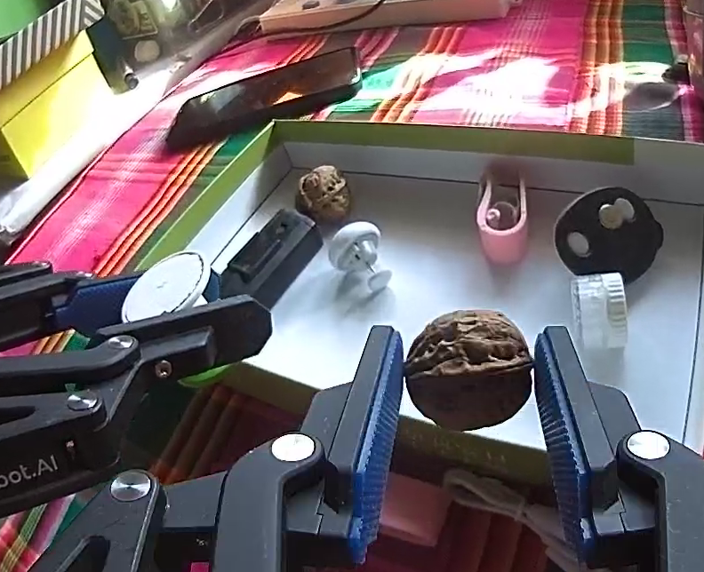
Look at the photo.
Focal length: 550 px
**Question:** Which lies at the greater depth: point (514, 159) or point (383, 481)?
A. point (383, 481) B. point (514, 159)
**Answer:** B.

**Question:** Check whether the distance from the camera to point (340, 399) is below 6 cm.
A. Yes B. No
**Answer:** B.

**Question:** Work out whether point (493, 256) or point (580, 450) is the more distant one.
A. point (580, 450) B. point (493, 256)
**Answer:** B.

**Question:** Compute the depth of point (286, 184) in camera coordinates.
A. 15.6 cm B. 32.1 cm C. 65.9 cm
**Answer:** B.

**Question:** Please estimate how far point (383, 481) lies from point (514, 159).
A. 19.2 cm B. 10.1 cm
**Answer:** A.

